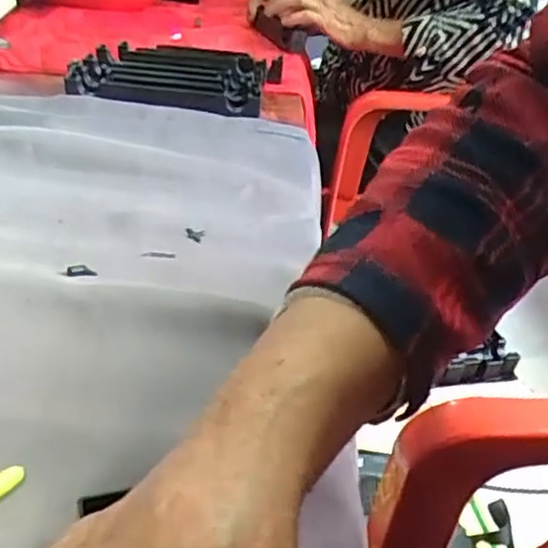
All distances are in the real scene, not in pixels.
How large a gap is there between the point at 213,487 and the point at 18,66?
0.698 m

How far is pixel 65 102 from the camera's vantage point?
0.634 m

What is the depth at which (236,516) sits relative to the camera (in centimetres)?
16.2

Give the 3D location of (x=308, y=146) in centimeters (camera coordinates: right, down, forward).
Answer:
(3.4, -12.6, 64.5)

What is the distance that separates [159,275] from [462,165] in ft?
0.765

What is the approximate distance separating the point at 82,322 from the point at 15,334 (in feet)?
0.118

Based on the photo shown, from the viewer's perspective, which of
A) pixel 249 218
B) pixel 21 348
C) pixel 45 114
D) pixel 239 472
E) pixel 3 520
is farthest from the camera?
pixel 45 114

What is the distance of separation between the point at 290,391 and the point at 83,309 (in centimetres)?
22.6

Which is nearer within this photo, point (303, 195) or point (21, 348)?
point (21, 348)

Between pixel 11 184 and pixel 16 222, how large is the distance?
5.6 centimetres

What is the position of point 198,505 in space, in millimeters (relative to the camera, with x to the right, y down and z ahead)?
(-19, 58, 164)

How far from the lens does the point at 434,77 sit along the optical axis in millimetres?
906

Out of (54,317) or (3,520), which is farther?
(54,317)

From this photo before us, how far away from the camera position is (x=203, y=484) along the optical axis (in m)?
0.169

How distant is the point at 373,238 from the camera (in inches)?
8.86

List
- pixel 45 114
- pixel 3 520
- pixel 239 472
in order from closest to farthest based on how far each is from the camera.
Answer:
pixel 239 472, pixel 3 520, pixel 45 114

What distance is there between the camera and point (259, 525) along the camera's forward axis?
0.537 ft

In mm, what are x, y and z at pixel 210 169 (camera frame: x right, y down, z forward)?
(-52, -86, 541)

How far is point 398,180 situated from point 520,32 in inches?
27.45

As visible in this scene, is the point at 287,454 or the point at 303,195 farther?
the point at 303,195

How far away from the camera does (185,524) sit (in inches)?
6.36

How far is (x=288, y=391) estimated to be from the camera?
7.23 inches

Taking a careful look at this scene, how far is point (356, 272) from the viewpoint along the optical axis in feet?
0.704
